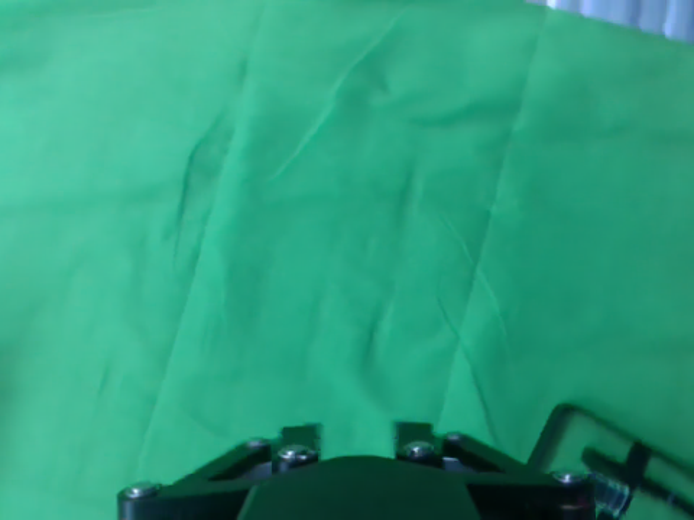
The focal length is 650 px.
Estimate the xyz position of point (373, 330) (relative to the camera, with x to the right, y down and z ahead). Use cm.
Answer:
(1.8, 4.6, 42.9)

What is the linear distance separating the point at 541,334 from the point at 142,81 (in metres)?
0.31

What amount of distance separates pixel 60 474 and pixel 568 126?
1.317 ft

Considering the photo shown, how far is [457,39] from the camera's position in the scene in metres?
0.43

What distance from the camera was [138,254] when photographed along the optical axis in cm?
43.2

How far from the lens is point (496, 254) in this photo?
0.43 m

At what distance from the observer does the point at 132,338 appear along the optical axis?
0.43m

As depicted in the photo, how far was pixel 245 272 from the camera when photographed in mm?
431

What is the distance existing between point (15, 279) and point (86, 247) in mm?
49

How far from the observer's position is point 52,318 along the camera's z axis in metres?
0.43

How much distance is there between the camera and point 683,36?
0.43m

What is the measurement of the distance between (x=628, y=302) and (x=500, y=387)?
0.10 m

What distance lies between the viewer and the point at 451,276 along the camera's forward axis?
42.9 centimetres

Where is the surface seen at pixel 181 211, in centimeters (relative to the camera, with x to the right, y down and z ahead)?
(-10.8, -3.2, 43.2)

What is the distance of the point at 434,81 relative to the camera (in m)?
0.43

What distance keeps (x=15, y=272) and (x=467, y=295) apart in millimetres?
295

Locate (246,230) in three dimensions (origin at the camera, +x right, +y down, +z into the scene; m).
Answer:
(-0.066, -0.020, 0.431)

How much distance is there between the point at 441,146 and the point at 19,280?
11.37 inches
